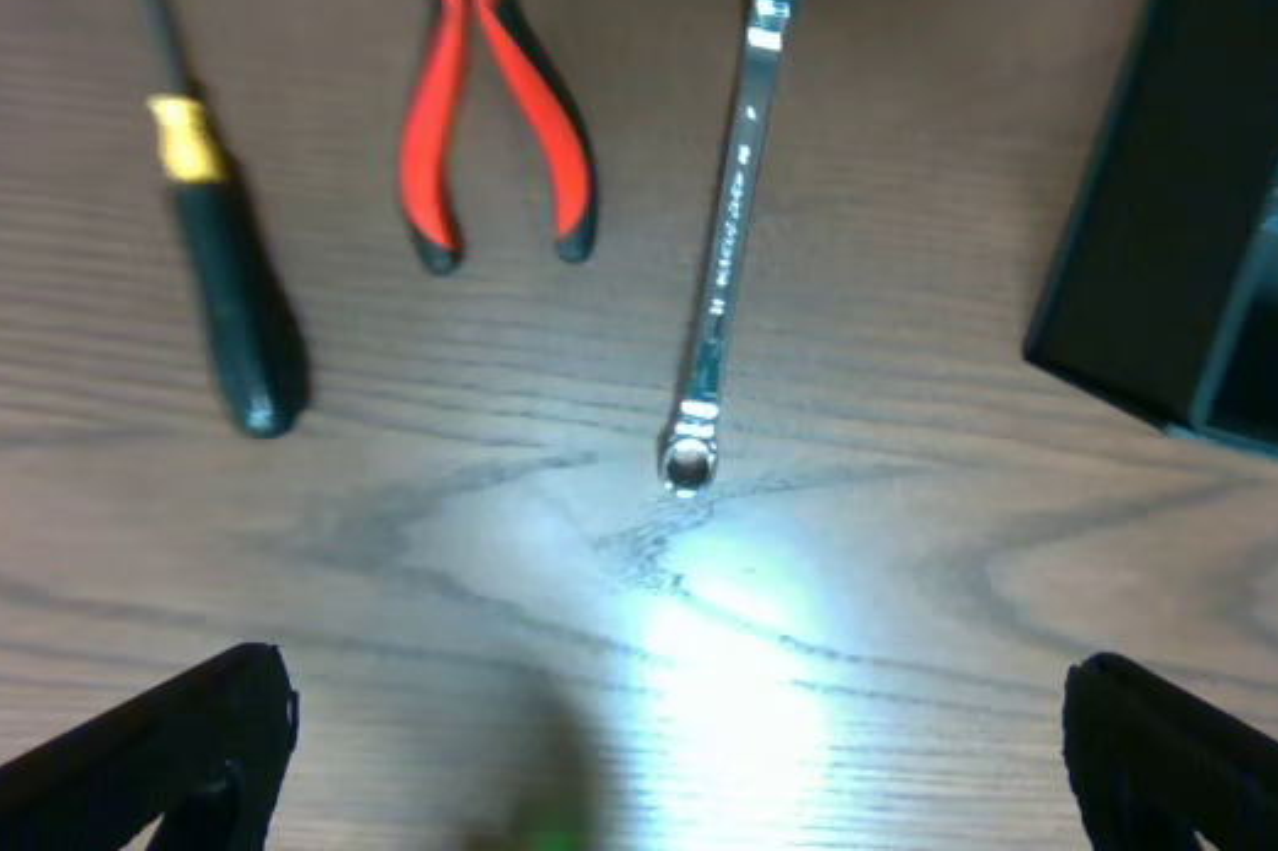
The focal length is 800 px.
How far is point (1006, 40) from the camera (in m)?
0.231
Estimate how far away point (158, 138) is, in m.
0.231
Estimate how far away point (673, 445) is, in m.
0.252
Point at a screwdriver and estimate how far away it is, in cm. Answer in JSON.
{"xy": [253, 334], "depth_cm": 22.8}
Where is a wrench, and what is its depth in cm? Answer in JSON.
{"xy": [690, 450], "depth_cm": 25.7}
